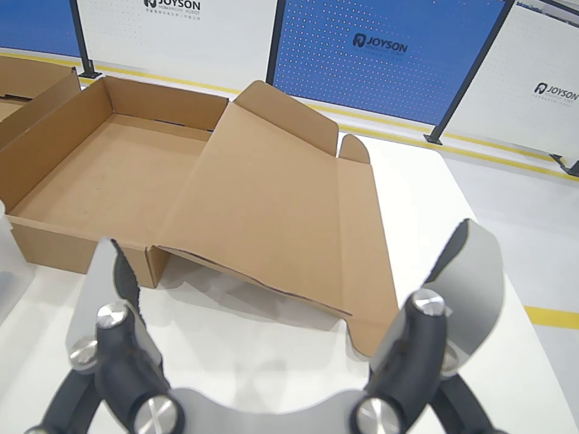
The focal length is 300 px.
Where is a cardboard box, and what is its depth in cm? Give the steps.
Pixel: (257, 201)
Edge pixels: (19, 136), (384, 238)
Span in the image = √((384 − 19)² + (238 − 136)²) = 379 px
Real span ≈ 48.2 cm
Depth = focal length × real span / span in the image = 300 × 48.2 / 379 = 38.2 cm
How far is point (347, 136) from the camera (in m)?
0.521
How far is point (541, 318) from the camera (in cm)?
137.6
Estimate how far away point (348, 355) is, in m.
0.286
